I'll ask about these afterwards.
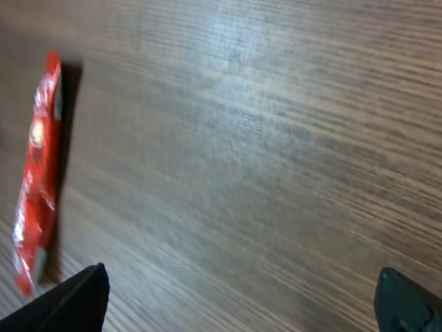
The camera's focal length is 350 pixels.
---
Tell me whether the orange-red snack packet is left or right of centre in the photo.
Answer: left
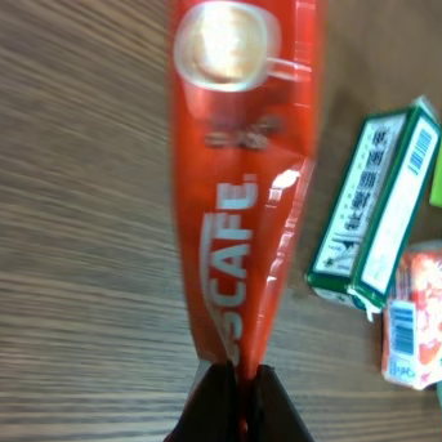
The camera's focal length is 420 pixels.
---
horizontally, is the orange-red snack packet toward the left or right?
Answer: right
